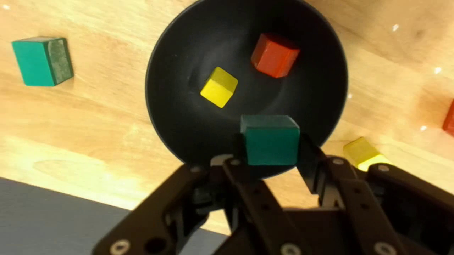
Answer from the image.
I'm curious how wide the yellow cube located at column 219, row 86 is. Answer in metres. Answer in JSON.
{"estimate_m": 0.029}
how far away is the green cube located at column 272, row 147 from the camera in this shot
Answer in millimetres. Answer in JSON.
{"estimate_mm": 157}
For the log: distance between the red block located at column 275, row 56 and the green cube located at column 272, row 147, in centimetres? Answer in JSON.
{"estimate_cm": 10.4}
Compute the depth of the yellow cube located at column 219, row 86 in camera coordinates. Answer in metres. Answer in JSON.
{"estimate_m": 0.256}
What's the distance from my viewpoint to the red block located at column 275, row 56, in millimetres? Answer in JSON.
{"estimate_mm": 228}
